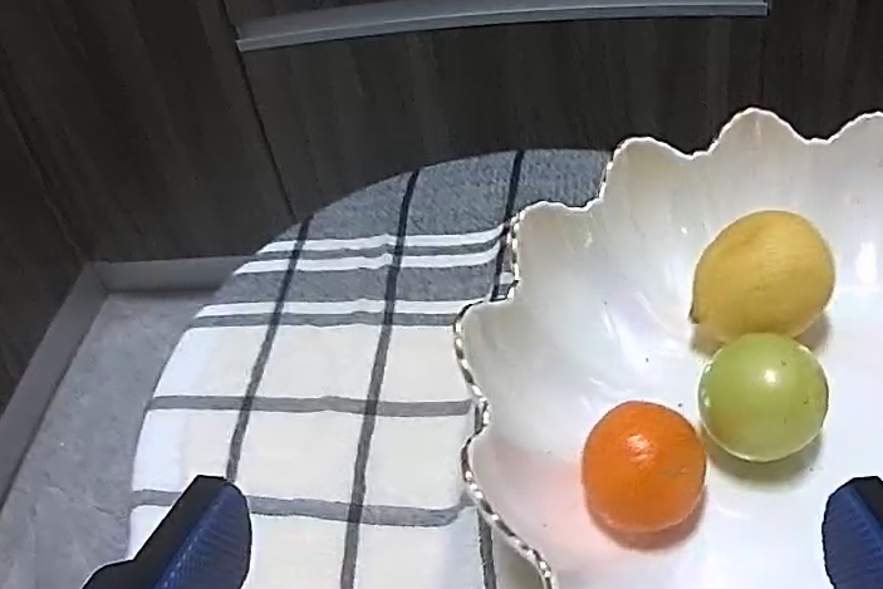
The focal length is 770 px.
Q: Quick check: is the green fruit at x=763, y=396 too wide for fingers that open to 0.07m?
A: No
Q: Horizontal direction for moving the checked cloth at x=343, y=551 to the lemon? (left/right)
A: Right
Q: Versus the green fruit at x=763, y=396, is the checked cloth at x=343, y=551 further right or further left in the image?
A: Left
